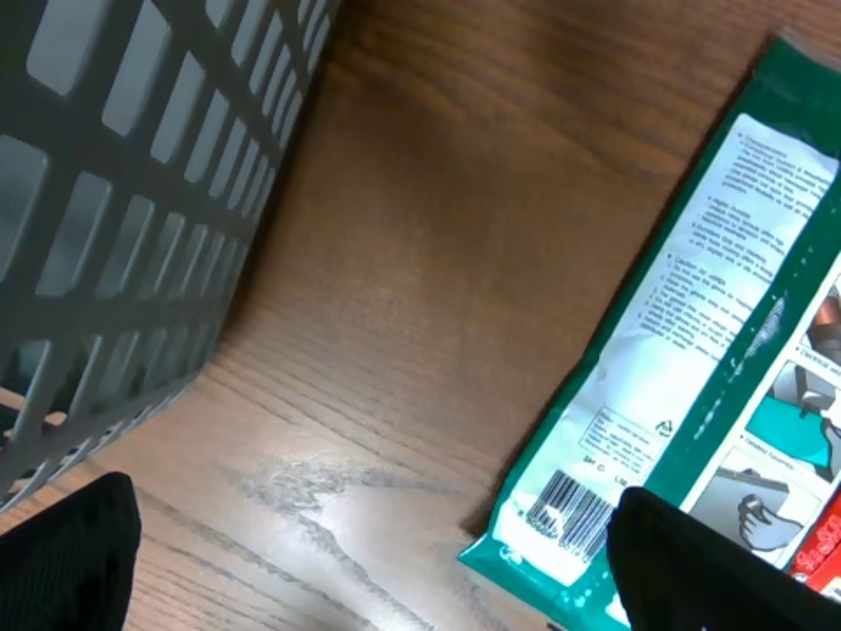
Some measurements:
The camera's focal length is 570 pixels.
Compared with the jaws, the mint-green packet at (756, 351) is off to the right.
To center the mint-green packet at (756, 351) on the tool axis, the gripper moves 17.9 cm right and 5.9 cm down.
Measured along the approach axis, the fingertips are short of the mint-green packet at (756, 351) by 16.0 cm.
